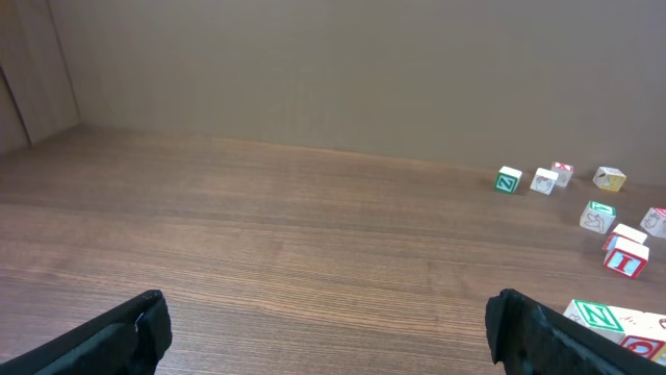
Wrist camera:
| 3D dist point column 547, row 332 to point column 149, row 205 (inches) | 17.9 |
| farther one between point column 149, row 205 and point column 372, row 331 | point column 149, row 205 |
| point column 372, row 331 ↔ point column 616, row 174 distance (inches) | 21.4 |
